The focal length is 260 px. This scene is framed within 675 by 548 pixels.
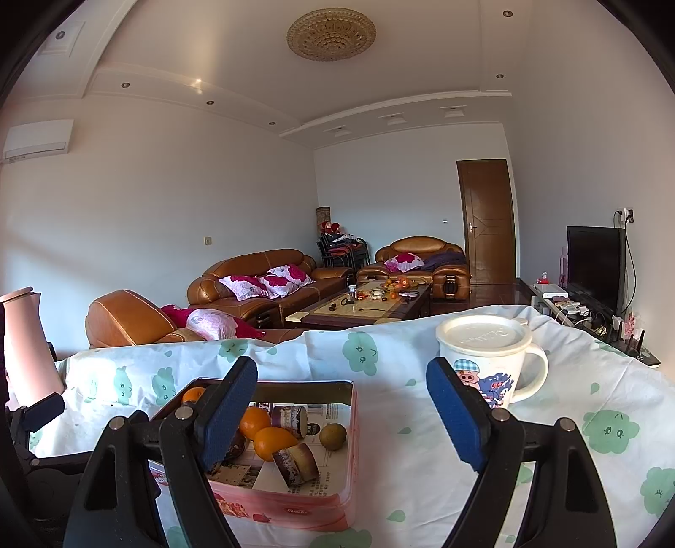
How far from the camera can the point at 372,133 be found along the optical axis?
3.977 meters

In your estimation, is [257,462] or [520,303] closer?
[257,462]

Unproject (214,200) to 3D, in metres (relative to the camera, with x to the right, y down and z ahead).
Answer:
(-1.512, -1.079, 2.710)

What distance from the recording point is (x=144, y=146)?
5.815ft

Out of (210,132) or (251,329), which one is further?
(210,132)

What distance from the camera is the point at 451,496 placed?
0.453 ft

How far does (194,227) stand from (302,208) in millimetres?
2175

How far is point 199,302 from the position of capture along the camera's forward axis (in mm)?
2322

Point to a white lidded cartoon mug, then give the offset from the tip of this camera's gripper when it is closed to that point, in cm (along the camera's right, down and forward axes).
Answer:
(489, 362), offset (12.2, 2.3, 5.3)

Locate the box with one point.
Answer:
[295,512]

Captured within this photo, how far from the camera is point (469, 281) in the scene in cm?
300.7

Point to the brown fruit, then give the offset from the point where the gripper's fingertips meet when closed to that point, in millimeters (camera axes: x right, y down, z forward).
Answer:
(333,436), offset (-8, 97, 82)

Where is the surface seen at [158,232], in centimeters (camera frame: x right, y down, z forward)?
(-182.6, -58.8, 209.4)

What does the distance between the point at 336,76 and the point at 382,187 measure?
7.177ft

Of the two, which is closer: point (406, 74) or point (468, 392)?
point (468, 392)

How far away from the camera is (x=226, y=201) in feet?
9.486

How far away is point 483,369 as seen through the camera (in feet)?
0.611

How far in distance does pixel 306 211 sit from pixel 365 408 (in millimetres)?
4432

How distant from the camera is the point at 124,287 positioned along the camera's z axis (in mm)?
1771

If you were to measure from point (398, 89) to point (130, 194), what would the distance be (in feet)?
11.211
